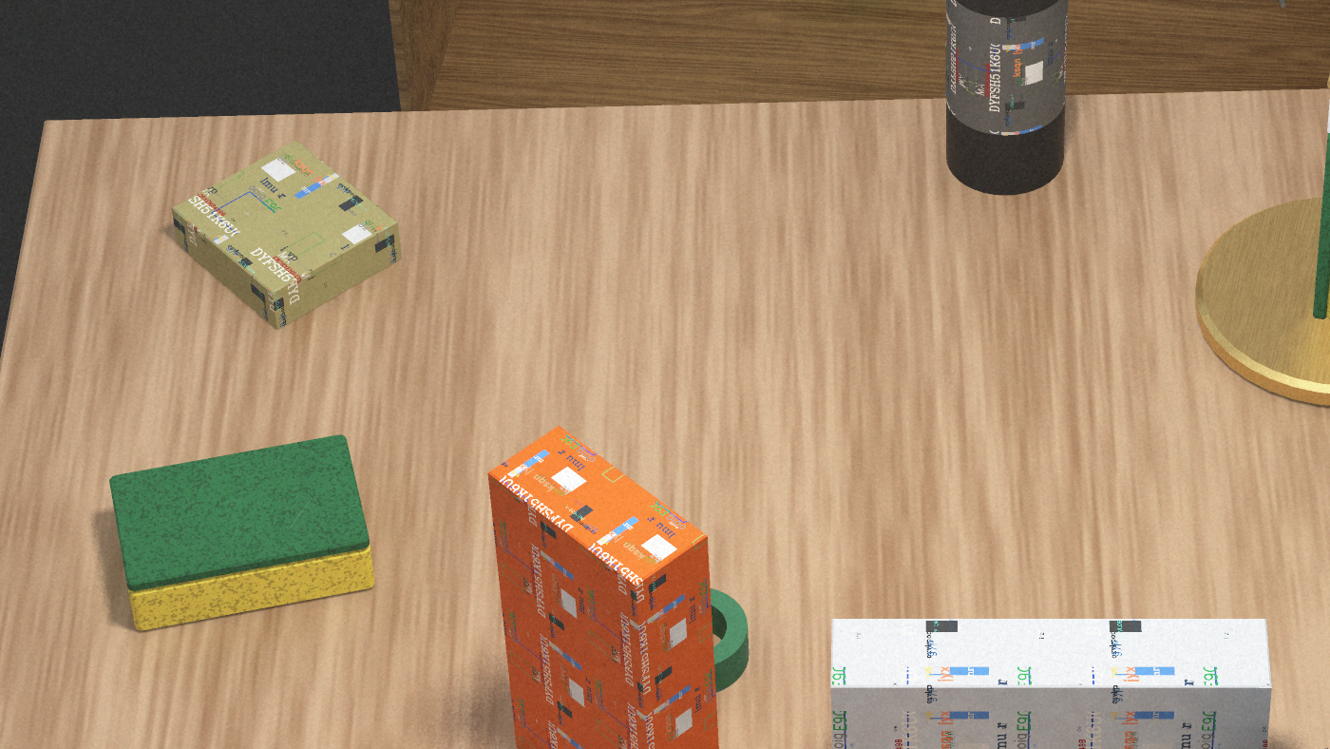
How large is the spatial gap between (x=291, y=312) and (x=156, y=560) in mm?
200

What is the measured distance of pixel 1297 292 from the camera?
2.07 meters

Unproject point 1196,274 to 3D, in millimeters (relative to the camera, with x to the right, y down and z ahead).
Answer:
(263, -50, 2105)

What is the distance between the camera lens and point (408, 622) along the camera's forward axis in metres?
1.96

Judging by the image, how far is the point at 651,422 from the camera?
80.56 inches

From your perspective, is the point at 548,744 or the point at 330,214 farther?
the point at 330,214

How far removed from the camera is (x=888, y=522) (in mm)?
1991

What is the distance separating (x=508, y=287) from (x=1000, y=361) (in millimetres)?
250

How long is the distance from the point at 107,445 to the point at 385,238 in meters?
0.18

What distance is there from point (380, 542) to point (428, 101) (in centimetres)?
120.7

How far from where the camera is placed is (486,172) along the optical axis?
2184 millimetres

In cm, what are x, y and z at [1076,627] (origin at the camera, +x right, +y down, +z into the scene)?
(17.6, 10.8, 182.1)

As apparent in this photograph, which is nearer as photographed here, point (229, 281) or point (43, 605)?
point (43, 605)

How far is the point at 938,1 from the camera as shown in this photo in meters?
3.23

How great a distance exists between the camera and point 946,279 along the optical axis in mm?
2110

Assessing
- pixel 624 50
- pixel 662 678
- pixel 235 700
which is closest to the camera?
pixel 662 678

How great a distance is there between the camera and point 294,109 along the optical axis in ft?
11.84
